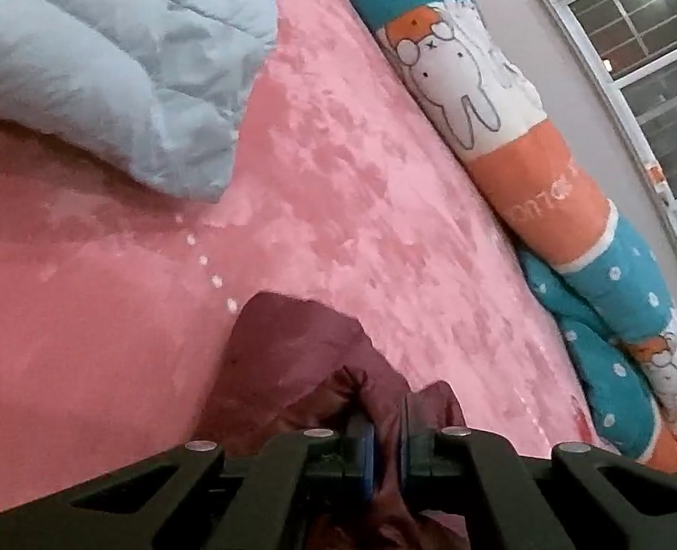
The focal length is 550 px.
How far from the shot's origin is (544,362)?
0.685 metres

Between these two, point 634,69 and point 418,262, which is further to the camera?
point 634,69

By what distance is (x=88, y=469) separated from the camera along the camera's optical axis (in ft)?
0.572

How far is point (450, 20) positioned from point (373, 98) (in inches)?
10.44

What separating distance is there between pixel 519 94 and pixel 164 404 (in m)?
0.767

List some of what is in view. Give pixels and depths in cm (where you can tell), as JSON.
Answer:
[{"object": "maroon garment", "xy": [307, 367]}, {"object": "pink bedspread", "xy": [22, 324], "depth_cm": 17.9}]

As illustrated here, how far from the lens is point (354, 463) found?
0.328 feet

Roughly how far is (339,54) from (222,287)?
16.05 inches

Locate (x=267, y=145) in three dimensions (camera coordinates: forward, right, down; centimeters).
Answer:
(38.0, -5.2, -9.3)

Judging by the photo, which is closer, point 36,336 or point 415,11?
point 36,336

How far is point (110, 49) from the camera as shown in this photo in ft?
0.563

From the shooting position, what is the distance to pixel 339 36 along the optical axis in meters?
0.618

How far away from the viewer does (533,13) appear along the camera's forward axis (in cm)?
193.2

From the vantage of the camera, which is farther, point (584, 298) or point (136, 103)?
point (584, 298)

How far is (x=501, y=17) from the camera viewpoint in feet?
6.509

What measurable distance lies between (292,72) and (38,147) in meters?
0.304

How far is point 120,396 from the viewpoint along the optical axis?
7.90 inches

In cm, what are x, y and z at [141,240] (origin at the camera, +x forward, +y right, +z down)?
(24.8, -9.5, -1.7)
